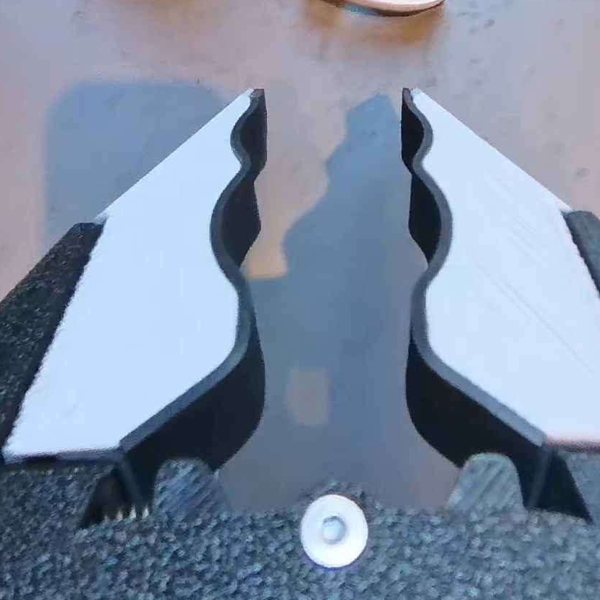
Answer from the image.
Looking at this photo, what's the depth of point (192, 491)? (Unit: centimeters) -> 6.5 cm
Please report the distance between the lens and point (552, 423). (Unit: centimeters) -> 6.8 cm
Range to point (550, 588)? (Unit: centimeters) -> 5.4 cm
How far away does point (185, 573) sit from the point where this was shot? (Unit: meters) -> 0.057 m
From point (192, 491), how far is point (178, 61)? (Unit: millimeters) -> 127 mm
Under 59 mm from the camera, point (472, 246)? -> No
